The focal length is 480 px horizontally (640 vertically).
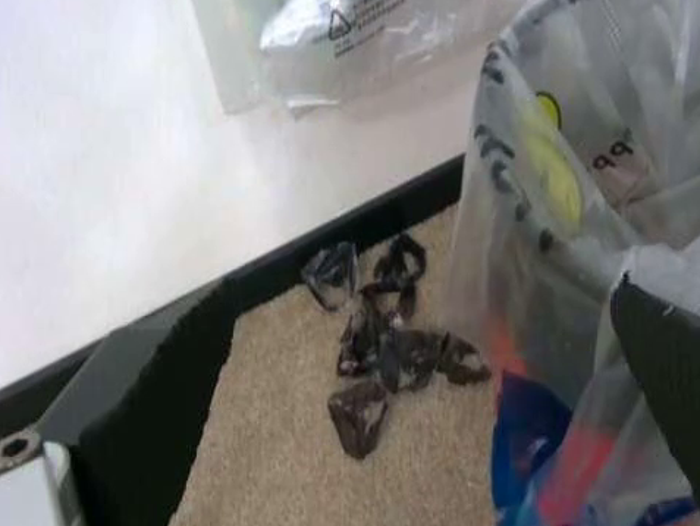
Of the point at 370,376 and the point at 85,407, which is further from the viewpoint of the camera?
the point at 370,376

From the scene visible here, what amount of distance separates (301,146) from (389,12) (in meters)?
0.149

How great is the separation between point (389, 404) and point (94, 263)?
0.309 metres

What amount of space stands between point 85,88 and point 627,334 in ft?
1.380

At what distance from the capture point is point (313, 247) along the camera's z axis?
55.8cm

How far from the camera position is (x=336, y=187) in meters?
0.534

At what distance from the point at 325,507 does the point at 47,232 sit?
1.038ft

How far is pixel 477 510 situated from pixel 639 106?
0.907 ft

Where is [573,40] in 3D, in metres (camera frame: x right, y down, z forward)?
(0.149, -0.111, 0.308)

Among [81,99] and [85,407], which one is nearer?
[85,407]

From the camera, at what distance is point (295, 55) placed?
38.7 cm

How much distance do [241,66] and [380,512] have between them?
30.9cm

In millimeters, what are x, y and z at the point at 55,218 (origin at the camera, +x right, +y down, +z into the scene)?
(-264, -30, 444)

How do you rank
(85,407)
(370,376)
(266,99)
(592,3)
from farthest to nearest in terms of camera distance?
(370,376), (266,99), (592,3), (85,407)

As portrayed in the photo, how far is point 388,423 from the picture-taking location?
463 mm

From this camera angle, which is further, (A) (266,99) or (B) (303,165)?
(B) (303,165)

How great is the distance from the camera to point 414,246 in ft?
1.893

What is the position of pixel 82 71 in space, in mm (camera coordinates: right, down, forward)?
(-211, -114, 395)

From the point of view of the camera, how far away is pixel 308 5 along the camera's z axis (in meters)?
0.375

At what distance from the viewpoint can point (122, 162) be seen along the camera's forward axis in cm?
44.0

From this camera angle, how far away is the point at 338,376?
0.503 meters

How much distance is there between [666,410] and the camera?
99 mm

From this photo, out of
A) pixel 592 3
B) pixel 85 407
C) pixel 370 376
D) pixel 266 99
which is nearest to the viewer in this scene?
pixel 85 407
